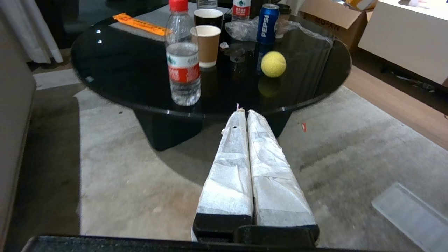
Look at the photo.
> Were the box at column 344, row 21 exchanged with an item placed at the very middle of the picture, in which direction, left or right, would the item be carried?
Right.
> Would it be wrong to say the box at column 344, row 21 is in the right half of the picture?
No.
